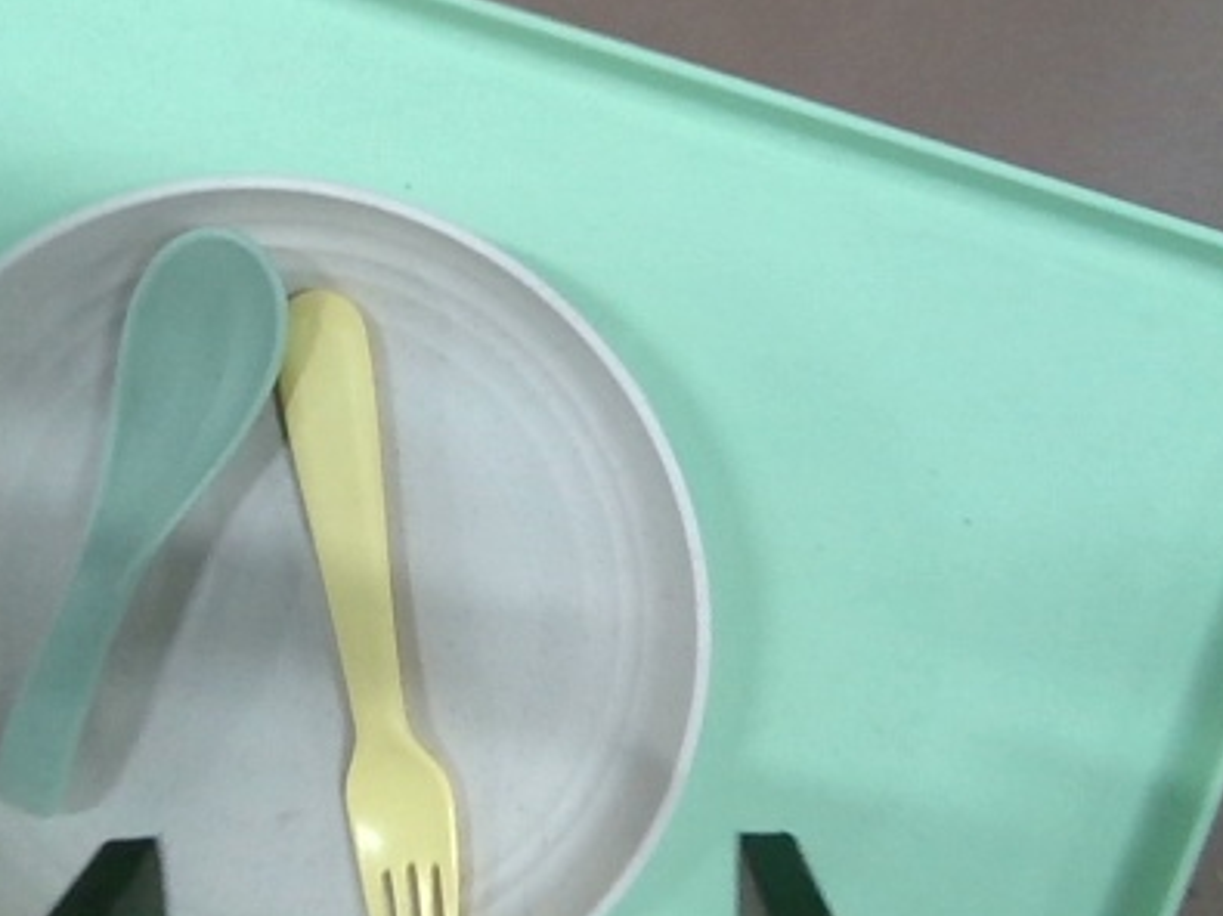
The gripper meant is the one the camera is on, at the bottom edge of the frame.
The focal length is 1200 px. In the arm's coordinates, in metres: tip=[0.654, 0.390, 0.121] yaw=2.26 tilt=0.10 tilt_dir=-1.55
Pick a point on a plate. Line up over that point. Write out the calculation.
Plate: pixel (555, 592)
Where the gripper would land: (522, 665)
Gap right in the picture ≈ 0.008 m
Gap up in the picture ≈ 0.017 m
Picture right, in the arm's axes = (cos(yaw), sin(yaw)) = (cos(2.26), sin(2.26)) = (-0.636, 0.772)
Picture up, in the arm's axes = (-sin(yaw), cos(yaw)) = (-0.772, -0.636)
Move = gap right × picture right + gap up × picture up = 0.008 × (-0.636, 0.772) + 0.017 × (-0.772, -0.636) = (-0.018, -0.005) m
Target = tip + move = (0.654, 0.390) + (-0.018, -0.005) = (0.636, 0.385) m
Length of the move = √((-0.018)² + (-0.005)²) = 0.019 m
Lined up already (within 0.02 m)? 0.019 < 0.02, so yes
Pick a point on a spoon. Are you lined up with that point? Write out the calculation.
Spoon: pixel (202, 335)
Where the gripper would land: (522, 665)
Gap right in the picture ≈ -0.069 m
Gap up in the picture ≈ 0.079 m
Picture right, in the arm's axes = (cos(yaw), sin(yaw)) = (cos(2.26), sin(2.26)) = (-0.636, 0.772)
Picture up, in the arm's axes = (-sin(yaw), cos(yaw)) = (-0.772, -0.636)
Move = gap right × picture right + gap up × picture up = -0.069 × (-0.636, 0.772) + 0.079 × (-0.772, -0.636) = (-0.017, -0.104) m
Target = tip + move = (0.654, 0.390) + (-0.017, -0.104) = (0.637, 0.286) m
Length of the move = √((-0.017)² + (-0.104)²) = 0.105 m
Lined up (within 0.02 m)? 0.105 ≥ 0.02, so no
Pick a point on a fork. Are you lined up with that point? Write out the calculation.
Fork: pixel (394, 784)
Where the gripper would land: (522, 665)
Gap right in the picture ≈ -0.030 m
Gap up in the picture ≈ -0.027 m
Picture right, in the arm's axes = (cos(yaw), sin(yaw)) = (cos(2.26), sin(2.26)) = (-0.636, 0.772)
Picture up, in the arm's axes = (-sin(yaw), cos(yaw)) = (-0.772, -0.636)
Move = gap right × picture right + gap up × picture up = -0.030 × (-0.636, 0.772) + (-0.027) × (-0.772, -0.636) = (0.040, -0.006) m
Target = tip + move = (0.654, 0.390) + (0.040, -0.006) = (0.694, 0.384) m
Length of the move = √(0.040² + (-0.006)²) = 0.040 m
Lined up (within 0.02 m)? 0.040 ≥ 0.02, so no
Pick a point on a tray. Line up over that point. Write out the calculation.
Tray: pixel (1014, 434)
Where the gripper would land: (522, 665)
Gap right in the picture ≈ 0.114 m
Gap up in the picture ≈ 0.054 m
Picture right, in the arm's axes = (cos(yaw), sin(yaw)) = (cos(2.26), sin(2.26)) = (-0.636, 0.772)
Picture up, in the arm's axes = (-sin(yaw), cos(yaw)) = (-0.772, -0.636)
Move = gap right × picture right + gap up × picture up = 0.114 × (-0.636, 0.772) + 0.054 × (-0.772, -0.636) = (-0.114, 0.054) m
Target = tip + move = (0.654, 0.390) + (-0.114, 0.054) = (0.540, 0.444) m
Length of the move = √((-0.114)² + 0.054²) = 0.126 m
Lined up already (within 0.02 m)? 0.126 ≥ 0.02, so no
